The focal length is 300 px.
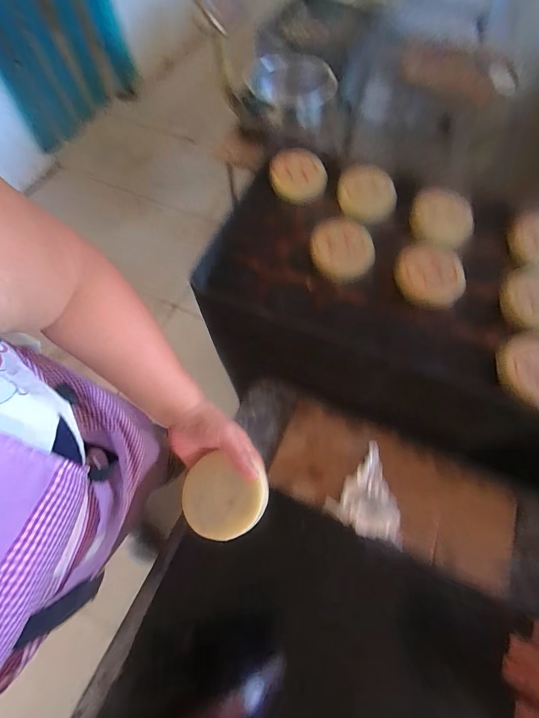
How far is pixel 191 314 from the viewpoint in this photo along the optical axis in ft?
5.02

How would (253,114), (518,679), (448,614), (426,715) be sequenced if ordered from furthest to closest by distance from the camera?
(253,114), (448,614), (426,715), (518,679)

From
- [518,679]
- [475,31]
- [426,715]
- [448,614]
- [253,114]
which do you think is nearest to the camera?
[518,679]

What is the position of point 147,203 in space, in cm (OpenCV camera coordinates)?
(-74.0, -94.4, 182.6)

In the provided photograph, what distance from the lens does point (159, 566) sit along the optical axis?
0.51 m

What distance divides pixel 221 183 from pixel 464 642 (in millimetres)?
2194

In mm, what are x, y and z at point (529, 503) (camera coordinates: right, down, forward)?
(481, 267, 556)

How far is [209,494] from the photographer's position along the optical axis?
35.7cm

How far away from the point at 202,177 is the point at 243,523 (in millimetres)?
2084

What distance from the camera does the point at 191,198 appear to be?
1.85m

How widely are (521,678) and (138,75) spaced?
3.14 m

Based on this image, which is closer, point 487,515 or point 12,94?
point 487,515

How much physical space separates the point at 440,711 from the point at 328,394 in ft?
1.75

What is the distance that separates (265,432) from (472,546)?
15.89 inches

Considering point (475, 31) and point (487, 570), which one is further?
point (475, 31)

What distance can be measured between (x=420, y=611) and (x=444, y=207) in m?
0.75

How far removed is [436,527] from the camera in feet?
1.77

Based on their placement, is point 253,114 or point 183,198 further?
point 183,198

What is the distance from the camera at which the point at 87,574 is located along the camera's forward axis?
1.185 ft

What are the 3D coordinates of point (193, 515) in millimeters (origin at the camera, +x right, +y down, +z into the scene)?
(-88, 182, 350)

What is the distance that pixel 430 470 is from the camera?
1.875 ft

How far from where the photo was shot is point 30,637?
0.960 ft

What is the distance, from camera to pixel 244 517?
0.34 metres
